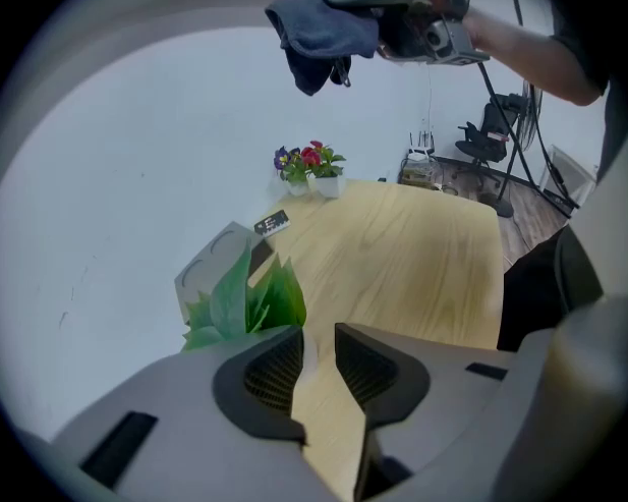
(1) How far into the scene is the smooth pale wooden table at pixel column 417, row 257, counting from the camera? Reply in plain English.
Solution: That's 0.257 m.
